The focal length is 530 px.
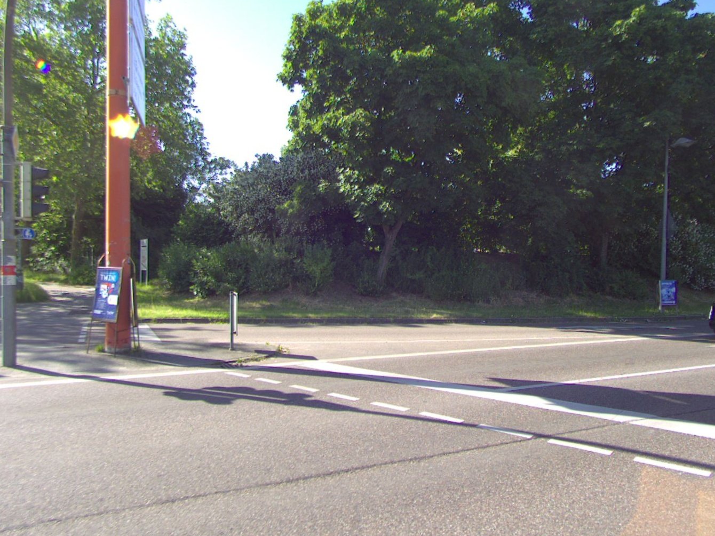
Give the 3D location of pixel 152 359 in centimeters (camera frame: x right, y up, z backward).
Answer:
(-351, -150, -888)

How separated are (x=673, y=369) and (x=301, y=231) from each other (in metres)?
15.3

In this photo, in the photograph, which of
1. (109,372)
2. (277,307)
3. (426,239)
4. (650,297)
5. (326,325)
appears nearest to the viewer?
(109,372)

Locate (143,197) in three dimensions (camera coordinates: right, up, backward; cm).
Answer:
(-1401, 444, -3420)

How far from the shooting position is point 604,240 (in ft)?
75.7

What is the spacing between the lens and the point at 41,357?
8612 millimetres

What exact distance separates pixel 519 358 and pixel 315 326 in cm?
635

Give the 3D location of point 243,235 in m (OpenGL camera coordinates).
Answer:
(-4.73, 1.29, -21.66)

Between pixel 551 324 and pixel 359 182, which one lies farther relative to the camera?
pixel 359 182

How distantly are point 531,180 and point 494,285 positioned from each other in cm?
393

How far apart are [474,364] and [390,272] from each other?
11.8 metres

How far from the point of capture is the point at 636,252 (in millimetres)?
25805

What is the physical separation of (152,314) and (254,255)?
5428 mm

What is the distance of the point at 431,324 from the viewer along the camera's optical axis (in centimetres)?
1520

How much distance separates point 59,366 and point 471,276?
14.7 meters

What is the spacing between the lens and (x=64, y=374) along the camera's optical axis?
24.9 feet

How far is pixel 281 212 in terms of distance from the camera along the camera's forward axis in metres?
19.3

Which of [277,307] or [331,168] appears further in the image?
[331,168]

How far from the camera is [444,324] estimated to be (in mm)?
15169

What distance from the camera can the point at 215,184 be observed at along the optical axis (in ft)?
85.9

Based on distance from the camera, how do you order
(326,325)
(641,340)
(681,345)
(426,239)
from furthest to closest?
(426,239)
(326,325)
(641,340)
(681,345)

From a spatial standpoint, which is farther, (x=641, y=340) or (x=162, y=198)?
(x=162, y=198)

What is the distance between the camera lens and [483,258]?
23108 millimetres
